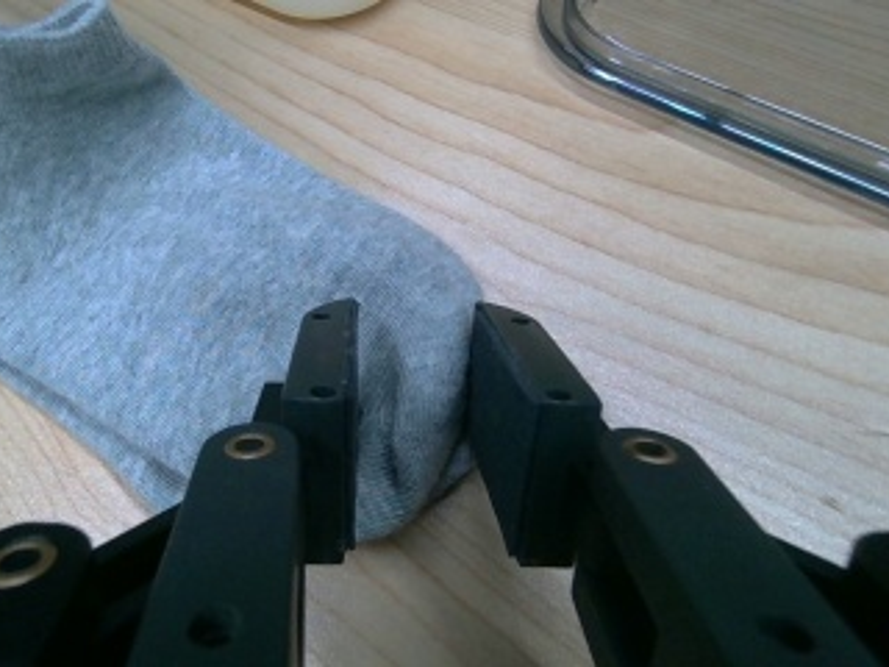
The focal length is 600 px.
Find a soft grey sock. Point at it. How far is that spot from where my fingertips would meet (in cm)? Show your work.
Where the fingertips would meet: pixel (408, 353), depth ≈ 11.0 cm
Soft grey sock: pixel (26, 193), depth ≈ 13.4 cm
Forward = object depth - fingertip depth = 13.4 - 11.0 = 2.4 cm
Right of the fingertips ≈ -8.4 cm
Down from the fingertips ≈ -3.5 cm
Straight-line distance = √(forward² + right² + down²) = √(2.4² + (-8.4)² + (-3.5)²) = 9.4 cm
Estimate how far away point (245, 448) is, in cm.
6.8
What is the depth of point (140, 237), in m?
0.12
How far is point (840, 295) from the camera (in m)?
0.11
